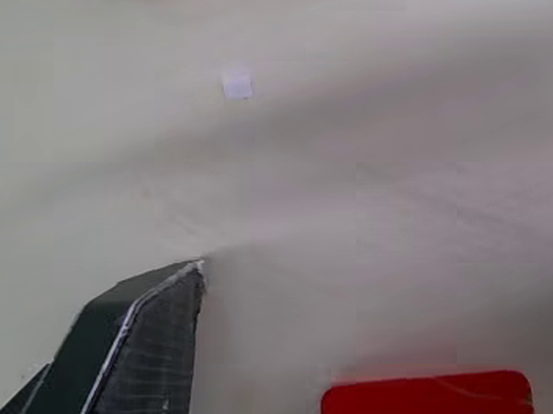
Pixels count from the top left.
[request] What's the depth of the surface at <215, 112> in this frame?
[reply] 4.4 in
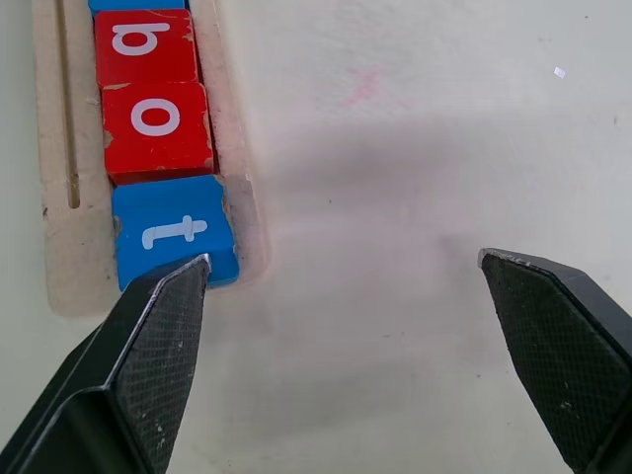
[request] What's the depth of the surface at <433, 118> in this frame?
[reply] 5.6 in
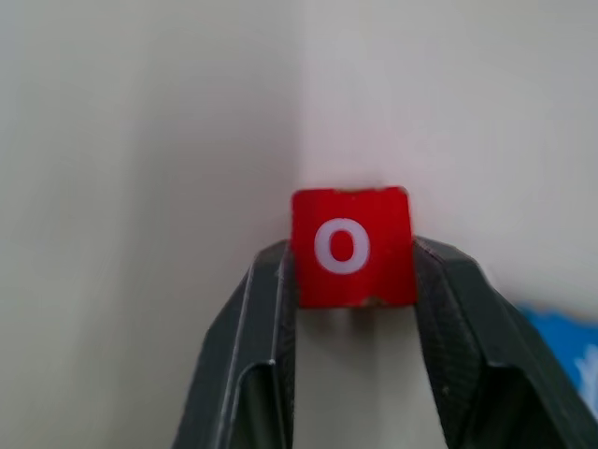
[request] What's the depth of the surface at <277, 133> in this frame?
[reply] 4.5 in
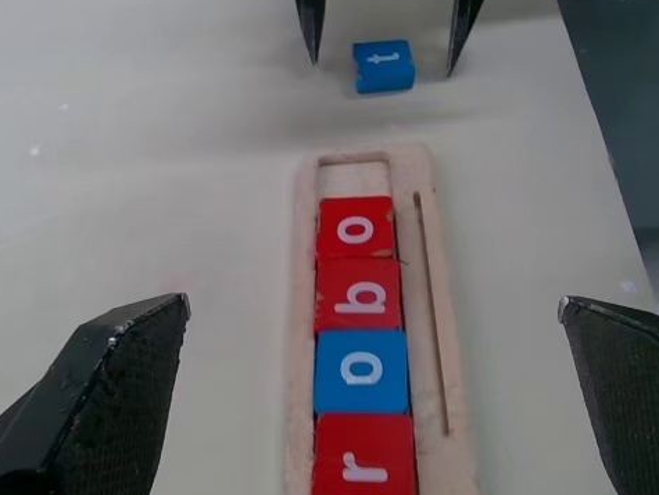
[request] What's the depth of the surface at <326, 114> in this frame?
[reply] 10.5 in
